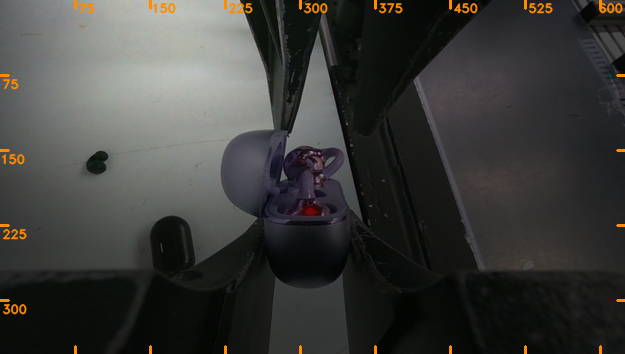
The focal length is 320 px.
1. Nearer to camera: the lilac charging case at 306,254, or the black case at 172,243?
lilac charging case
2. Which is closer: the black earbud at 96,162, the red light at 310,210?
red light
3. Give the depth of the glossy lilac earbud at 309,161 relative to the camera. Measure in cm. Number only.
11.8
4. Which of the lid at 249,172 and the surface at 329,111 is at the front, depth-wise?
lid at 249,172
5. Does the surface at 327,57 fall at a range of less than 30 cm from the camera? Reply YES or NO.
NO.
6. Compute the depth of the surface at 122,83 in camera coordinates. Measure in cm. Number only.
40.4
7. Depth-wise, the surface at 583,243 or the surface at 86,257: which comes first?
surface at 86,257
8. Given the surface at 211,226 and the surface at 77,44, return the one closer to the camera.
surface at 211,226
